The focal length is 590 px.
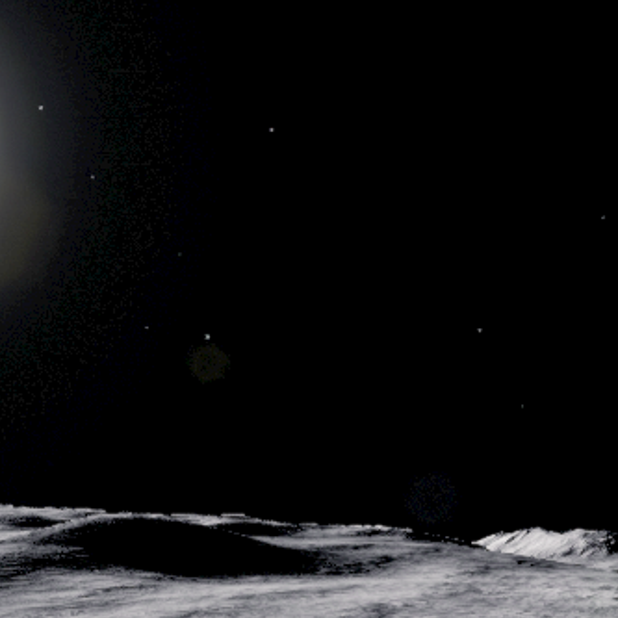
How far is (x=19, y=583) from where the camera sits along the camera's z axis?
71587 millimetres

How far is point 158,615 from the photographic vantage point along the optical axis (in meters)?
52.9

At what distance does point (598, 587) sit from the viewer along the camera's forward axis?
72.4 meters

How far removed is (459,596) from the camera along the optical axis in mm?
62370

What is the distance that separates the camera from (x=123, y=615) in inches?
2101

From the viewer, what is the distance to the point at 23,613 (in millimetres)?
55833

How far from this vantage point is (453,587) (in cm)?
7213

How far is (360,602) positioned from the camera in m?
58.1

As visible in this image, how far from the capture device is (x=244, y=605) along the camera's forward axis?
56544mm
